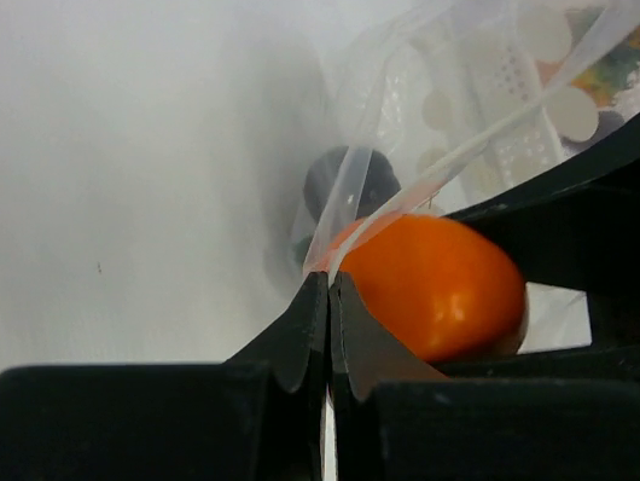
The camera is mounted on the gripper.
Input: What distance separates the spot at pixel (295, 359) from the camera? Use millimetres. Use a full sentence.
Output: Relative to the camera, the spot at pixel (295, 359) sits at a depth of 82 mm.
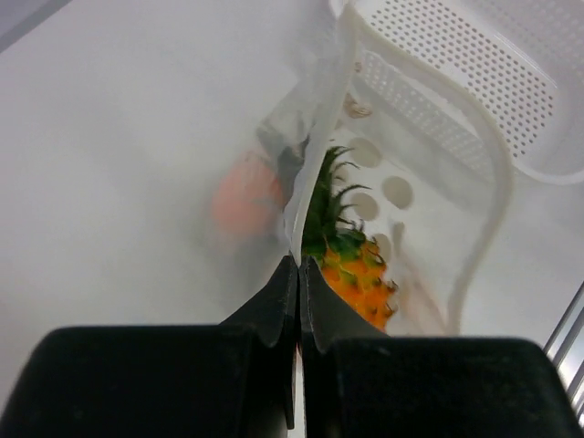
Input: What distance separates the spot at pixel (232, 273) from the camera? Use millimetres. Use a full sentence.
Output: Relative to the camera, the spot at pixel (232, 273) sits at a depth of 387 mm.
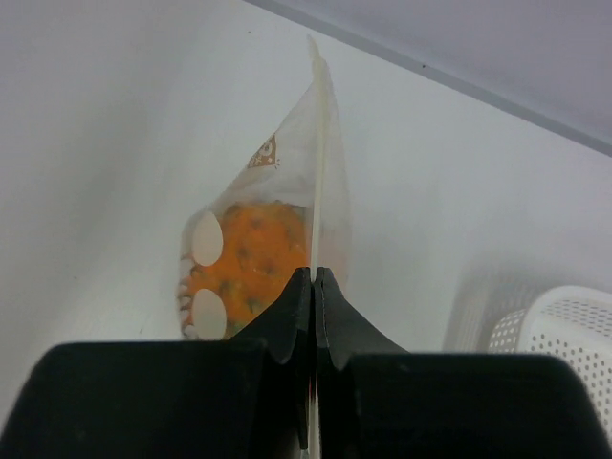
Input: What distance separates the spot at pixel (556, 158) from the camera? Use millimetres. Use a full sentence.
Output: Relative to the camera, the spot at pixel (556, 158) sits at a depth of 519 mm.
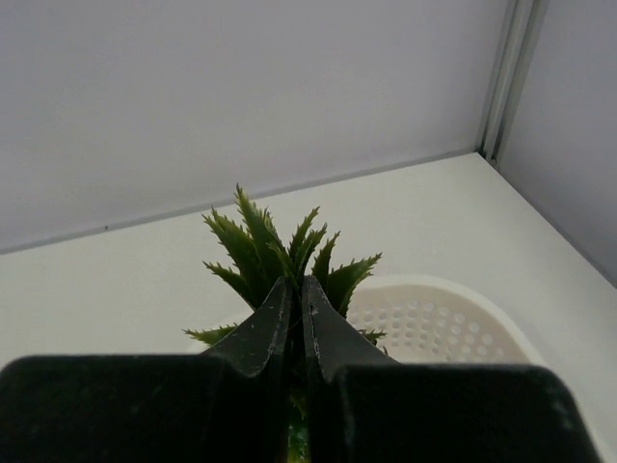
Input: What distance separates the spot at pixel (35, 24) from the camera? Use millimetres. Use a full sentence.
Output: Relative to the camera, the spot at pixel (35, 24) sits at a depth of 352 mm.
